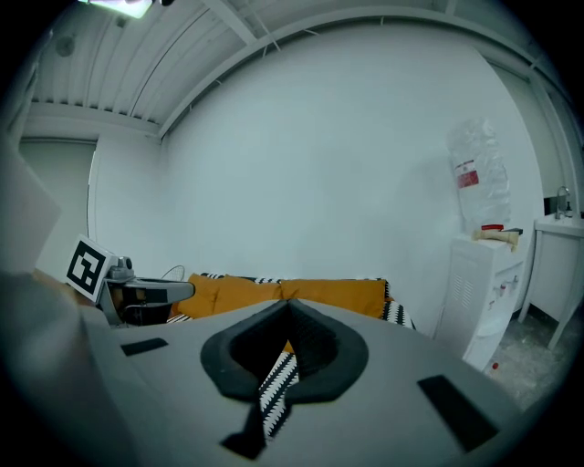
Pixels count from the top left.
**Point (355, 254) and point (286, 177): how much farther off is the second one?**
approx. 117 mm

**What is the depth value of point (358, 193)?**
approx. 669 mm

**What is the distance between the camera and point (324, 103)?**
approx. 678 mm

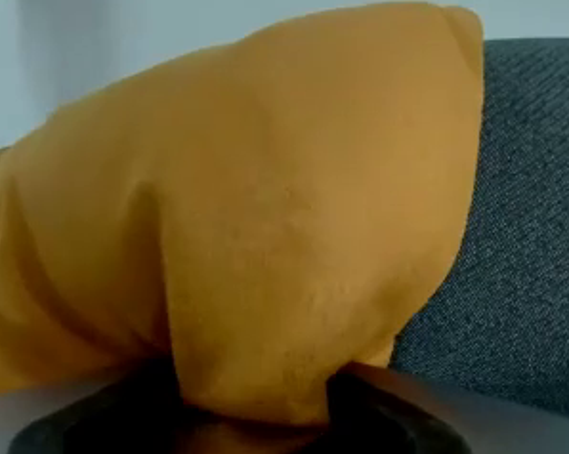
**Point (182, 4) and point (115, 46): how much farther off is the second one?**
approx. 39 mm

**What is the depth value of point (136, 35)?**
approx. 235 mm

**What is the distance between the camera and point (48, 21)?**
approx. 251 mm

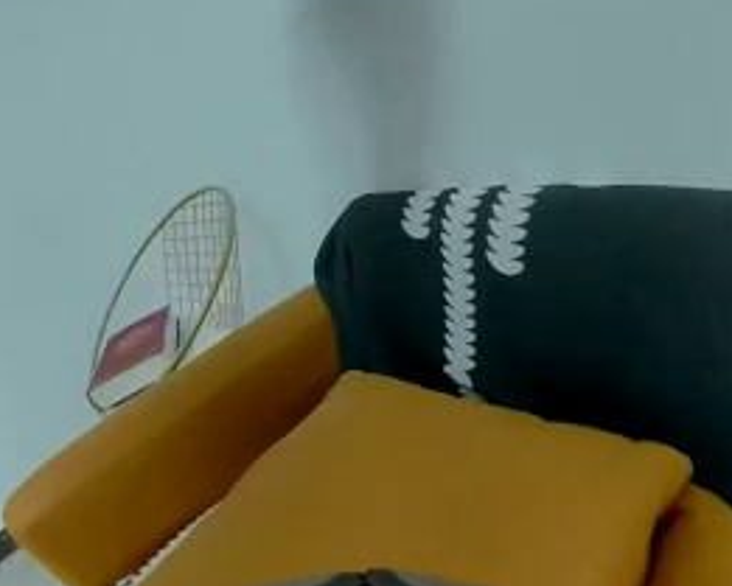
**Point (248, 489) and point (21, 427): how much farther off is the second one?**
approx. 695 mm

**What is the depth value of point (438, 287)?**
approx. 524 mm

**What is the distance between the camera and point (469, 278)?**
approx. 489 mm

